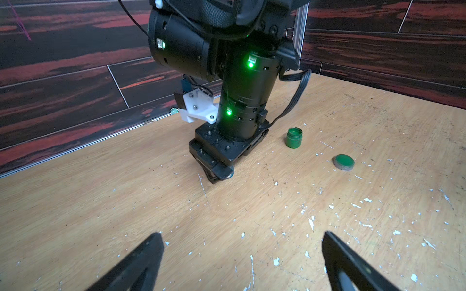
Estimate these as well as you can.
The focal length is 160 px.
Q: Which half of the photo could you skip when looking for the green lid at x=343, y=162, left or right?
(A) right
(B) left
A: B
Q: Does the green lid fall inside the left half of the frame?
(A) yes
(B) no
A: B
